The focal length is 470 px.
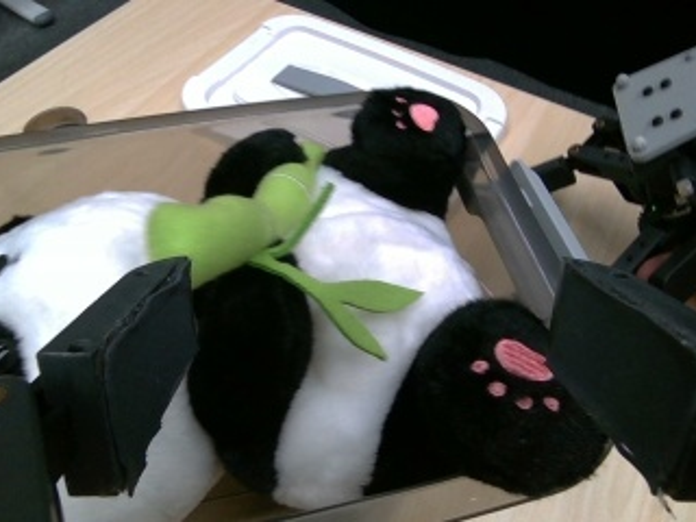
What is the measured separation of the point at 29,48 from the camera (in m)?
1.43

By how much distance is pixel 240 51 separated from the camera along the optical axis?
416 mm

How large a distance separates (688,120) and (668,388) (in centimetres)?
18.4

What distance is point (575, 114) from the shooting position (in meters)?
0.40

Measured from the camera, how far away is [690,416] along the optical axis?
6.6 centimetres

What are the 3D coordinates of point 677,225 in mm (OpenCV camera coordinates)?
(166, -18, 242)

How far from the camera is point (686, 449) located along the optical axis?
67 millimetres

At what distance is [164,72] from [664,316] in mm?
434

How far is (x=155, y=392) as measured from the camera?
78mm

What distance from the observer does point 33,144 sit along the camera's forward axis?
0.598ft

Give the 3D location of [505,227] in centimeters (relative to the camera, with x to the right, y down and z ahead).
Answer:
(6.1, -1.3, 18.5)

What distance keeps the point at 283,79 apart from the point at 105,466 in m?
0.38

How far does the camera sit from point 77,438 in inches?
2.57

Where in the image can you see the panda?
(359, 283)

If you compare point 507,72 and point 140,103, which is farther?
point 507,72

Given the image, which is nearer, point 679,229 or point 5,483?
point 5,483

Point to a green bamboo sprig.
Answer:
(229, 229)

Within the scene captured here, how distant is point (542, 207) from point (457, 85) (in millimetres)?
239

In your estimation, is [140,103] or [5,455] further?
[140,103]
